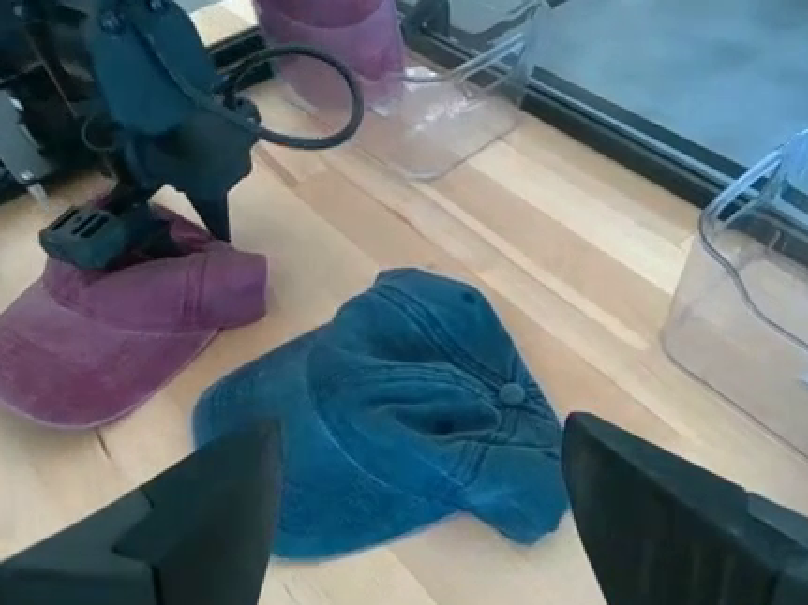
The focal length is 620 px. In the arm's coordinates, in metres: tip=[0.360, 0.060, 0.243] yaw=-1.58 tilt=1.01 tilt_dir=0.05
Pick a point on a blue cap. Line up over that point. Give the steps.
Blue cap: pixel (398, 413)
Spot straight below the gripper: below the picture
Offset right in the picture ~ -0.017 m
Offset up in the picture ~ 0.130 m
Picture right, in the arm's axes = (cos(yaw), sin(yaw)) = (cos(-1.58), sin(-1.58)) = (-0.009, -1.000)
Picture up, in the arm's axes = (-sin(yaw), cos(yaw)) = (1.000, -0.009)
Move = offset right * picture right + offset up * picture up = -0.017 * (-0.009, -1.000) + 0.130 * (1.000, -0.009) = (0.130, 0.016) m
Goal = tip + move = (0.360, 0.060) + (0.130, 0.016) = (0.490, 0.076) m
Length of the move = sqrt(0.130**2 + 0.016**2) = 0.131 m
Lined up to begin with (within 0.02 m)? 0.131 >= 0.02, so no
